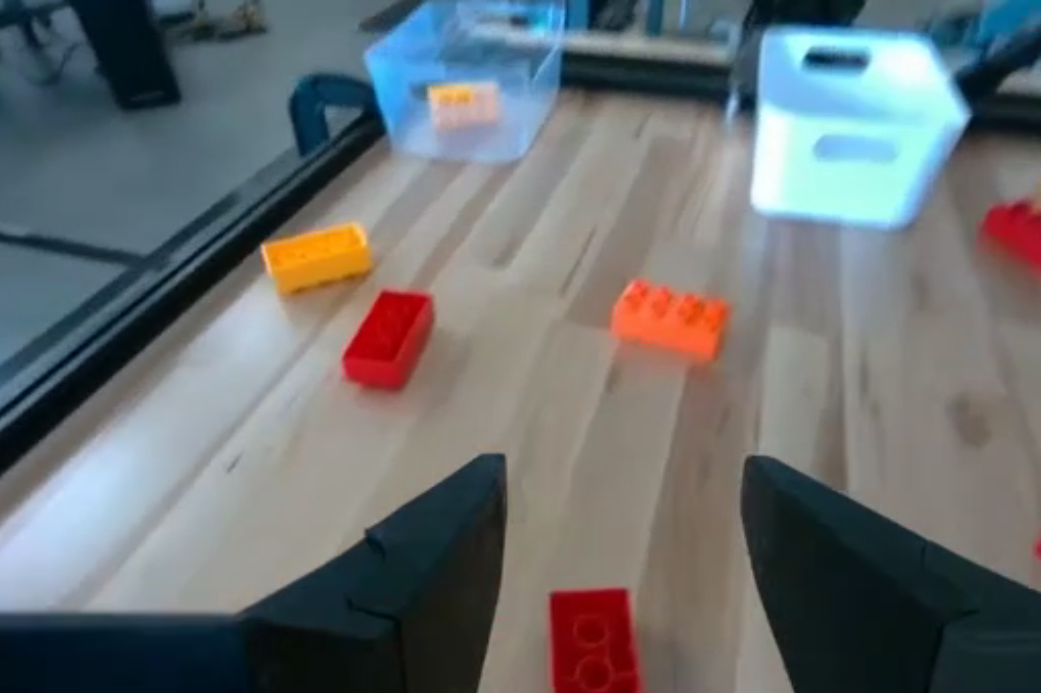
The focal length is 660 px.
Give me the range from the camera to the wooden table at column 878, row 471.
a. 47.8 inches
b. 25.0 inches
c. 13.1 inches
c
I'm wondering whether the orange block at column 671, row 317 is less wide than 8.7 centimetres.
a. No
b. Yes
b
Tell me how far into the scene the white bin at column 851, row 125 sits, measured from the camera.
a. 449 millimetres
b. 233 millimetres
a
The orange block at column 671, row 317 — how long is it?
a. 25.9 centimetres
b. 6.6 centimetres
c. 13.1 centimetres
b
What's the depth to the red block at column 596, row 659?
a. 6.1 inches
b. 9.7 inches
b
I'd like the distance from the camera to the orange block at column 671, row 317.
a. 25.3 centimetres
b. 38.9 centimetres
b
